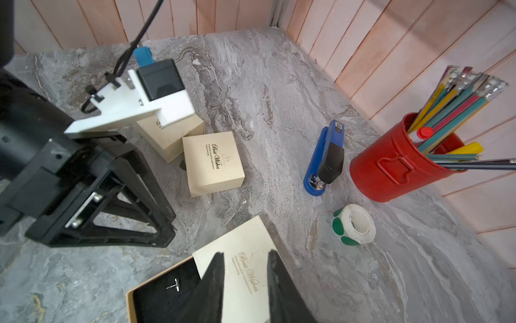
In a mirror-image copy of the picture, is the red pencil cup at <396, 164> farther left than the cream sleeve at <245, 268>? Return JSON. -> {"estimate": "yes"}
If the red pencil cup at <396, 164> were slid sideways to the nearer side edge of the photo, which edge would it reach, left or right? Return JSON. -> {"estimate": "right"}
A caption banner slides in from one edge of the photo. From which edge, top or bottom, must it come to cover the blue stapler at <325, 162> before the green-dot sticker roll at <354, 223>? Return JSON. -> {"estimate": "top"}
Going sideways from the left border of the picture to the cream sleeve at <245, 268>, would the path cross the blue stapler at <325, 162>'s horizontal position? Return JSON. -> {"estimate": "no"}
